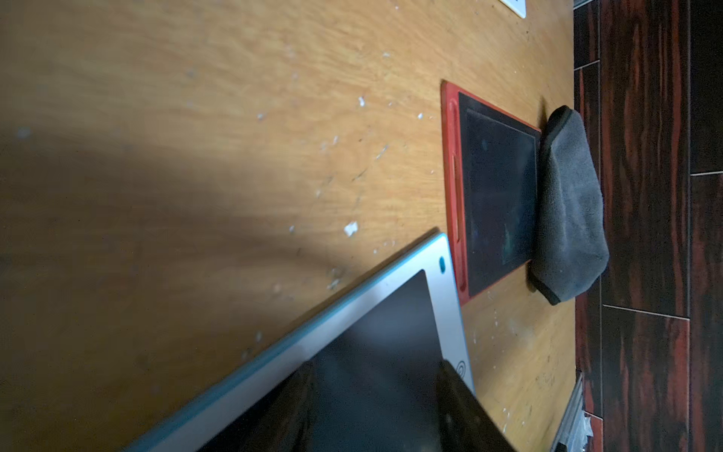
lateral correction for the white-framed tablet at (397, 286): right: 0.015 meters
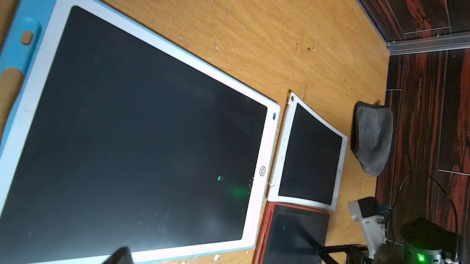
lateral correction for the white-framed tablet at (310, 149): right: 0.116 meters
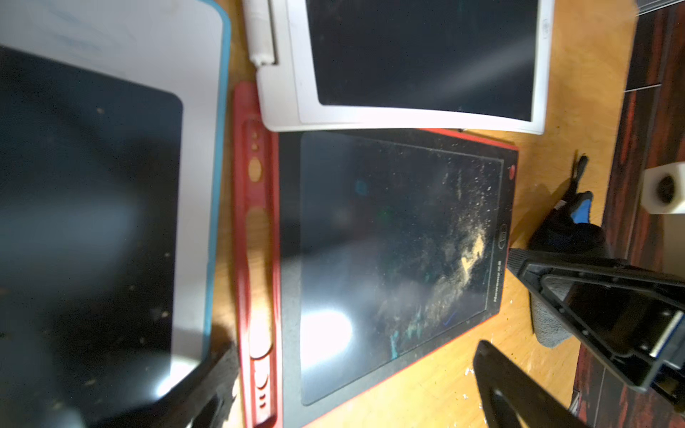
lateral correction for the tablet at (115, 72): left: 0.063 meters
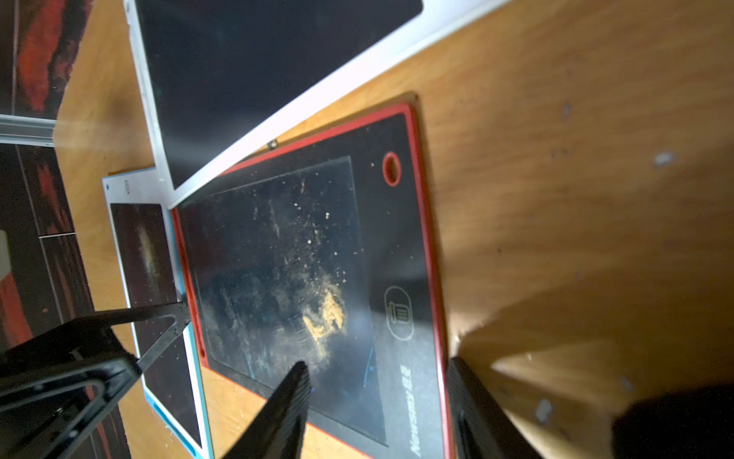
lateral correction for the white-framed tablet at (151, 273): left: 0.217 meters
